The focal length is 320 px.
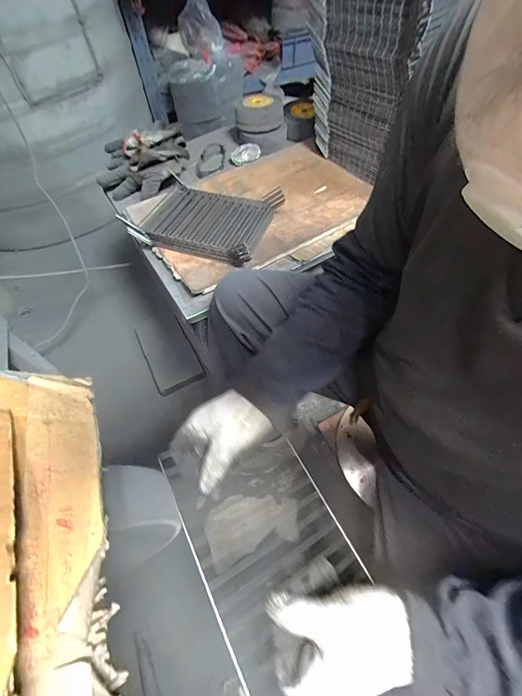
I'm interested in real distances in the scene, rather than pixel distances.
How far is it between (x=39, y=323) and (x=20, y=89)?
2.554ft

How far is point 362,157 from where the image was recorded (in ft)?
2.749

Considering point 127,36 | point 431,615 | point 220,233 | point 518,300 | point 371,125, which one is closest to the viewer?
point 518,300

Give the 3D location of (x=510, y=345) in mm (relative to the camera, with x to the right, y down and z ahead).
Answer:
(173, -1, 223)

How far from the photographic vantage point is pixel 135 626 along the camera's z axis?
0.730 m

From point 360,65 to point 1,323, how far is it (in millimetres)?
1042

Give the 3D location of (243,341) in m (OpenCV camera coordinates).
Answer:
(-0.030, -0.012, 0.557)

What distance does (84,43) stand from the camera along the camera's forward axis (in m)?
1.236

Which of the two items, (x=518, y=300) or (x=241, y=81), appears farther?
(x=241, y=81)

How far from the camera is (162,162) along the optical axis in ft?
2.734

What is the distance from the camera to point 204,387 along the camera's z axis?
42.58 inches

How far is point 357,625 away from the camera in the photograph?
29.5 centimetres

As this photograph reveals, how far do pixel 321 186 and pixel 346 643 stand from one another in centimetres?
90.5

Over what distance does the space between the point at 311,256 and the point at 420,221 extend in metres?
0.428

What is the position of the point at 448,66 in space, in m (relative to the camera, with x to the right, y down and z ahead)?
(0.144, -0.216, 0.247)

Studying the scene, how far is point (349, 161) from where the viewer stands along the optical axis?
0.883 metres

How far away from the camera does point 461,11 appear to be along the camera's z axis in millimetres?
240

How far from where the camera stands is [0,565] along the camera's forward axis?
15.4 centimetres

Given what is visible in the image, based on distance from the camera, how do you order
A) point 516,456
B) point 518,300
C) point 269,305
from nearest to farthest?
point 518,300
point 516,456
point 269,305

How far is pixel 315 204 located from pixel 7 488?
2.696 feet

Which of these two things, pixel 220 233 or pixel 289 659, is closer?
pixel 289 659

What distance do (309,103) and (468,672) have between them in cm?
126.4

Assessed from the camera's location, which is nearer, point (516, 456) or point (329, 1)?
point (516, 456)
